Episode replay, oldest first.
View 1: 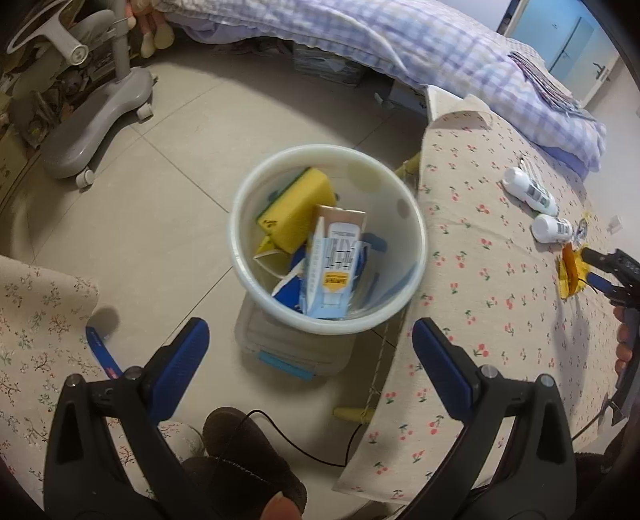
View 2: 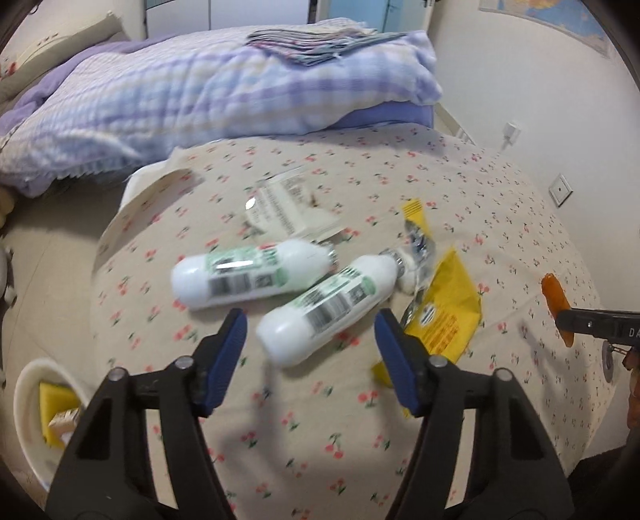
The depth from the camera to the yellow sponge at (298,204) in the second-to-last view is 9.8 inches.
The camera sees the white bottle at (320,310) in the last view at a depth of 5.6 inches.
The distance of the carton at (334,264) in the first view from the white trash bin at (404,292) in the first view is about 3.0 inches.
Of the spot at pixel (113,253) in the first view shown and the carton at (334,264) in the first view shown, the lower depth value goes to the carton at (334,264) in the first view shown.
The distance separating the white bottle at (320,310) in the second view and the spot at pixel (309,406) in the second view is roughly 2.7 inches.
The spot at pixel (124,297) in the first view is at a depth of 17.5 inches.
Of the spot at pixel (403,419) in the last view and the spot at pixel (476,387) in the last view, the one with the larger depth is the spot at pixel (403,419) in the last view.
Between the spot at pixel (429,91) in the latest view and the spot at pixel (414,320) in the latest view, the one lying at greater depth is the spot at pixel (429,91) in the latest view.
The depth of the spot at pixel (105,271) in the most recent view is 7.3 inches.
